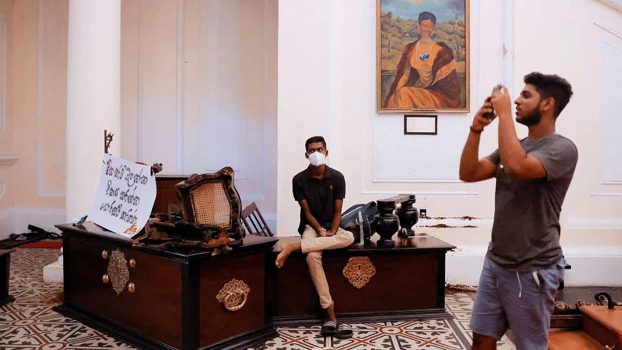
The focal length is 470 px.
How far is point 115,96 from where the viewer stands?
532 cm

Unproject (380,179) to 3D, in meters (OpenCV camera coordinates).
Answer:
(0.80, 0.05, 5.50)

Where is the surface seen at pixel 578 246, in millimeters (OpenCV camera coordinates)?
(3107, 827, 5492)

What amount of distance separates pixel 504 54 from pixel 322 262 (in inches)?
133

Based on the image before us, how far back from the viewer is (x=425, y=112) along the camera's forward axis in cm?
547

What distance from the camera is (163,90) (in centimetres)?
718

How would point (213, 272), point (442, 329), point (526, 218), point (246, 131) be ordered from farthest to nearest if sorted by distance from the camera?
point (246, 131)
point (442, 329)
point (213, 272)
point (526, 218)

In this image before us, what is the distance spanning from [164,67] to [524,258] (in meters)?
6.34

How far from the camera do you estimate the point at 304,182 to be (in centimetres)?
418

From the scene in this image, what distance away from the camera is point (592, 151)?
18.1 feet

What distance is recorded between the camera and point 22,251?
6684mm

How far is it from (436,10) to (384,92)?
3.66ft

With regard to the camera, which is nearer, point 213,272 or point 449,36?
point 213,272

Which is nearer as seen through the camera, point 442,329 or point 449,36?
point 442,329

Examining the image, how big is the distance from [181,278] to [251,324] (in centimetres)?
72

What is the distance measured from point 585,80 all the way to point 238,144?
15.2 ft

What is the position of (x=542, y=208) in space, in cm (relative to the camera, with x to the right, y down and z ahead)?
(99, 14, 202)

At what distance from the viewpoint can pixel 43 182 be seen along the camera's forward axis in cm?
752

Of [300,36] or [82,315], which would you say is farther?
[300,36]

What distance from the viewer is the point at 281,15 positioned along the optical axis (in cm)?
533

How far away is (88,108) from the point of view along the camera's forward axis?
516 centimetres

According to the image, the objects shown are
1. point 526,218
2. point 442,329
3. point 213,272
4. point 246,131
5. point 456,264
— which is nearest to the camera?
point 526,218

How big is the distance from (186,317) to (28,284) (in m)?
2.91
